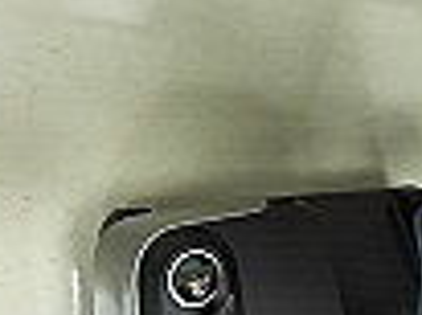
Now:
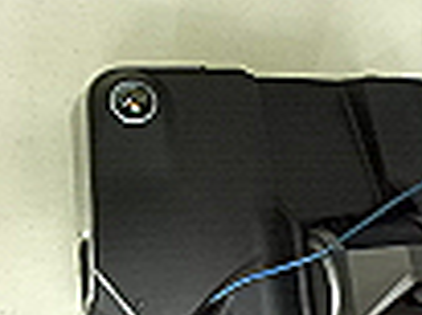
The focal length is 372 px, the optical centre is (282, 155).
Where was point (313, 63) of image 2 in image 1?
[334, 144]
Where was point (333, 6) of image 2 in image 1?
[352, 81]
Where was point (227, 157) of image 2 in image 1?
out of view
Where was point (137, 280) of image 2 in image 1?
out of view
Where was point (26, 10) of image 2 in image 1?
[23, 104]
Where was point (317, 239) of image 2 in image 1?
out of view
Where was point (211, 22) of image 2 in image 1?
[231, 106]
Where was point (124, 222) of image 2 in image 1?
out of view
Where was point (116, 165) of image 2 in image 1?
out of view
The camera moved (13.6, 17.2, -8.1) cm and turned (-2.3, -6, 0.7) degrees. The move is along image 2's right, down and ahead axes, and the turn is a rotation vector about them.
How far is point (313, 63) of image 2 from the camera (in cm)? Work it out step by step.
In image 1: (334, 144)
Lens distortion: small
Without the rotation = (334, 144) rotated by (2.3, 6, -0.7) degrees = (374, 128)
Parallax in y = 128 - 63 = 65 px
Pixels from centre = 128 - 155 = -27 px
Depth = (focal length · move down - pixels from centre · move ahead) / parallax = (372 · 17.2 - (-27) · (-8.1)) / 65 = (6398.4 - 218.7) / 65 = 6179.7 / 65 = 95.1 cm
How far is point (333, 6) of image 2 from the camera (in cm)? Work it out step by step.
In image 1: (352, 81)
Lens distortion: small
Without the rotation = (352, 81) rotated by (2.3, 6, -0.7) degrees = (393, 62)
Parallax in x = 393 - 333 = 60 px
Pixels from centre = 393 - 282 = 111 px
Depth = (focal length · move right - pixels from centre · move ahead) / parallax = (372 · 13.6 - 111 · (-8.1)) / 60 = (5059.2 - (-899.1)) / 60 = 5958.3 / 60 = 99.3 cm
